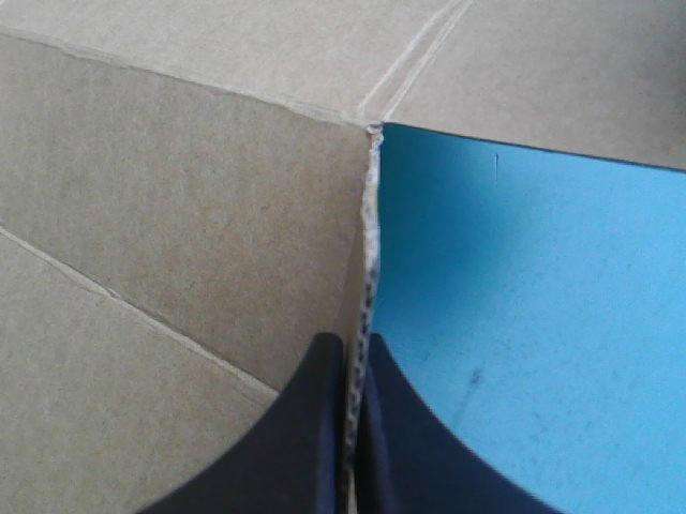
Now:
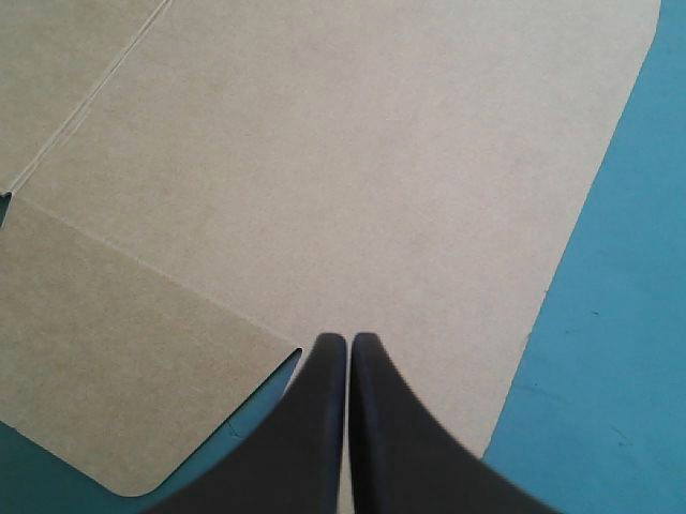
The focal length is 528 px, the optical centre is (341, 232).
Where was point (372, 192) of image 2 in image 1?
out of view
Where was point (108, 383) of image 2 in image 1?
out of view
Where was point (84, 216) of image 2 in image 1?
out of view
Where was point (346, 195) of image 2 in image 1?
out of view
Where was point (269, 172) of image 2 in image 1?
out of view
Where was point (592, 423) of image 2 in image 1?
out of view
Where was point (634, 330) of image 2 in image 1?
out of view
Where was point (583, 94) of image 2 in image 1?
out of view
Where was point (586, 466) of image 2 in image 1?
out of view
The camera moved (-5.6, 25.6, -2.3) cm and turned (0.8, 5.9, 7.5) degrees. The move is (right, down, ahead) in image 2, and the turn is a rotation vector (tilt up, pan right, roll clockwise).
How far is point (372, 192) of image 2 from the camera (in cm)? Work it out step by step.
Same point in image 1: out of view, so can't triangulate
Depth ≈ 30.0 cm
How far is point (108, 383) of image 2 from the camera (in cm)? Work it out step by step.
Same point in image 1: out of view, so can't triangulate
Depth ≈ 26.4 cm
